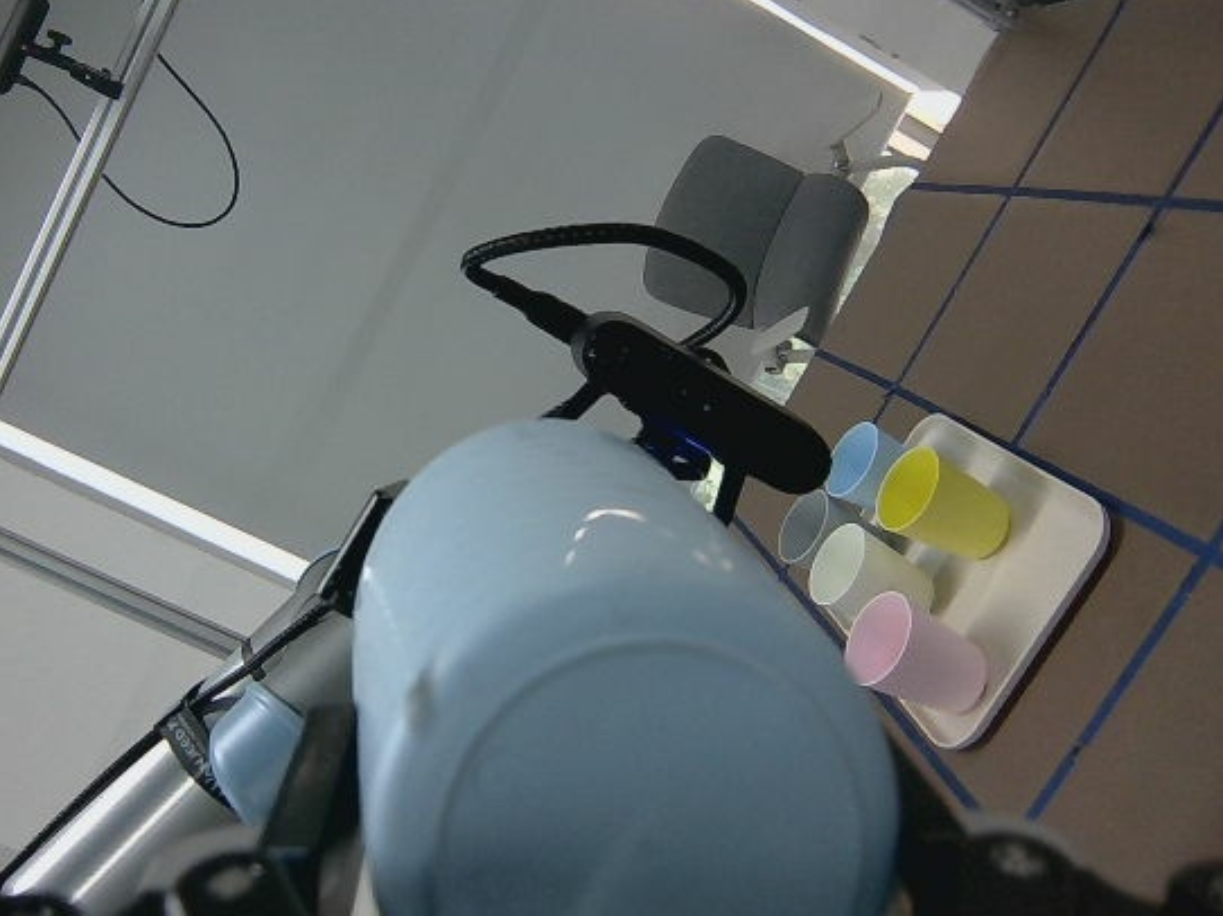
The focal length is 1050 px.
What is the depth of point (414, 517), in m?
0.156
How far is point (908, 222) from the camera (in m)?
1.300
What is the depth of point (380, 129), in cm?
230.2
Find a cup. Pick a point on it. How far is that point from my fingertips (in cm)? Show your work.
Where the fingertips would meet: pixel (587, 752), depth: about 16.0 cm
Cup: pixel (903, 655), depth: about 77.2 cm
Ahead = object depth - fingertip depth = 77.2 - 16.0 = 61.2 cm
Right of the fingertips: about 27.7 cm
Down from the fingertips: about 14.9 cm
Distance = sqrt(ahead^2 + right^2 + down^2) = sqrt(61.2^2 + 27.7^2 + 14.9^2) = 68.8 cm
